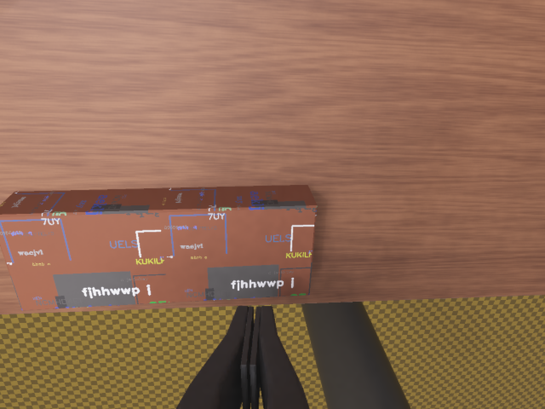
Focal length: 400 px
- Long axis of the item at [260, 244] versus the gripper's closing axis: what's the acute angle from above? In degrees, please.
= 2
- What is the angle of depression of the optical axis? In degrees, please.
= 62
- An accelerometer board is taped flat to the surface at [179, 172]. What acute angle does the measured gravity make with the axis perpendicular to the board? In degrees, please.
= 0
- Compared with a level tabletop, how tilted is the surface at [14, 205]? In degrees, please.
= 90
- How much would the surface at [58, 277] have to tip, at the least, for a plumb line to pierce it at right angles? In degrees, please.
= 0
